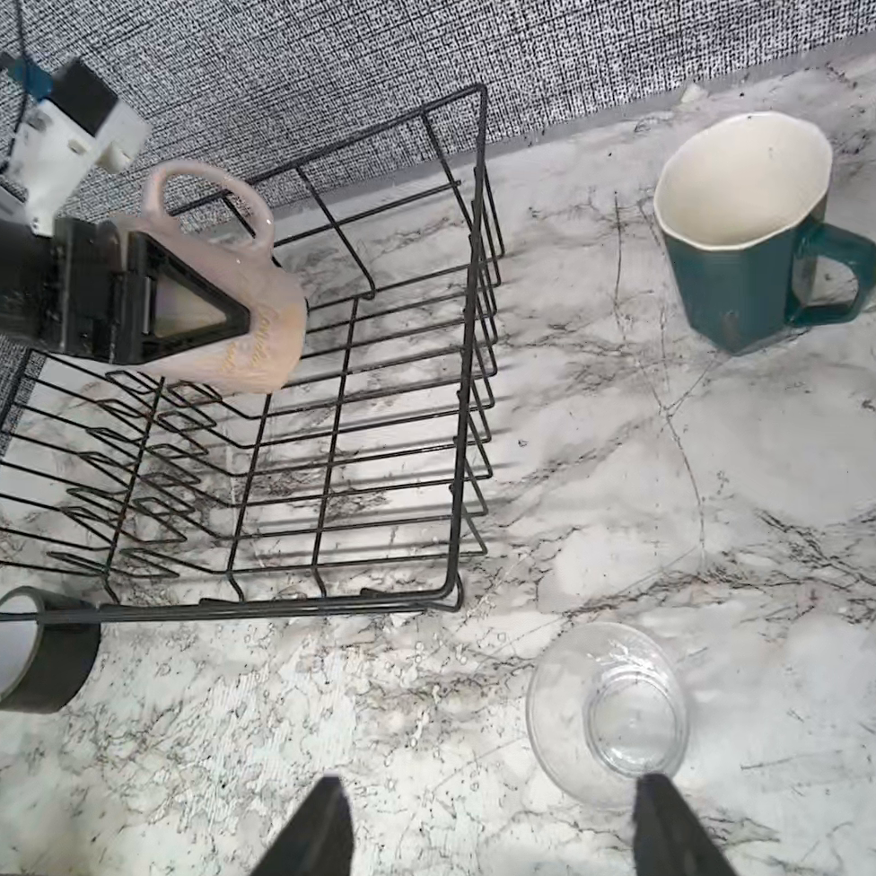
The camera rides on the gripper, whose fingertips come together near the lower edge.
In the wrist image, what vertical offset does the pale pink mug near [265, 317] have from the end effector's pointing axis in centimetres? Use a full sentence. According to the wrist camera, the pale pink mug near [265, 317] sits relative to the claw's center line at 0.1 centimeters up.
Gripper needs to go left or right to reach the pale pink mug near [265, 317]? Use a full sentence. To line up with the pale pink mug near [265, 317], the gripper must shift left.
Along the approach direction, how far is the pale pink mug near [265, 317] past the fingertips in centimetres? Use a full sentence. Ignoring sideways offset, the pale pink mug near [265, 317] is ahead of the fingertips along the gripper's pointing direction by 31.6 centimeters.
